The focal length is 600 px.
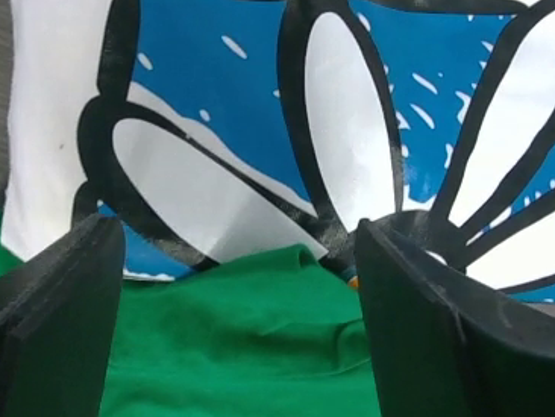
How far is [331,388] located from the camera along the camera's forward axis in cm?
29.6

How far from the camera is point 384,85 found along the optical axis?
16.8 cm

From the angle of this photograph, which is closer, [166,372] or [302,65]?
[302,65]

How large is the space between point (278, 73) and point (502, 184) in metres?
0.082

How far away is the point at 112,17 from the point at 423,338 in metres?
0.100

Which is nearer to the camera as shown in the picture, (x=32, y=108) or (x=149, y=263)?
(x=32, y=108)

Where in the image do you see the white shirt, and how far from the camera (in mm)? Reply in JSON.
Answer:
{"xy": [404, 91], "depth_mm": 172}

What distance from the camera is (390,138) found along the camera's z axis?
172 mm

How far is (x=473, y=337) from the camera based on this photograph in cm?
7.6

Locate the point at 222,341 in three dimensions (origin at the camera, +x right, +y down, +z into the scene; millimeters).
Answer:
(-24, 57, 263)

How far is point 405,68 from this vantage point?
17.1 cm

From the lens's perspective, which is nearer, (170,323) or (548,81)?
(548,81)

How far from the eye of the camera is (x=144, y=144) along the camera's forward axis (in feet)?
0.504

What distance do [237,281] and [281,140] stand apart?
0.143 feet

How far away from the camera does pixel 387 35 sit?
0.551 ft

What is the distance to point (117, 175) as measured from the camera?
155 mm

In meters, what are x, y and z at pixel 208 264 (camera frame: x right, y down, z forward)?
(-0.020, 0.016, 0.173)
